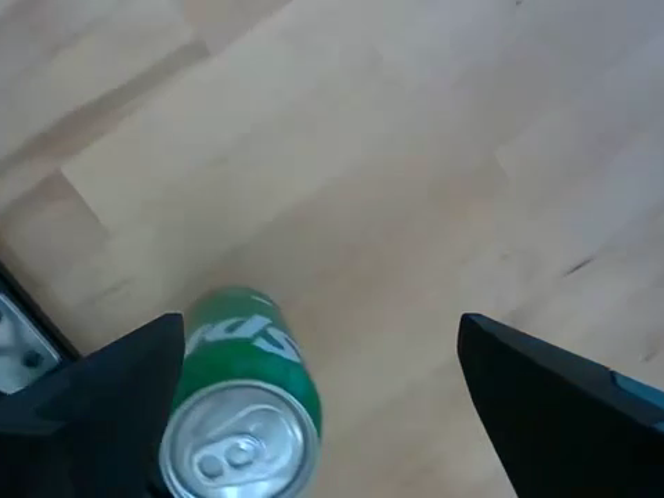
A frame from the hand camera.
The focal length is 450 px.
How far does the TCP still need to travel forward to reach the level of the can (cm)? 2.5 centimeters
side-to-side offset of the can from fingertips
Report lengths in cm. left 2.2 centimeters
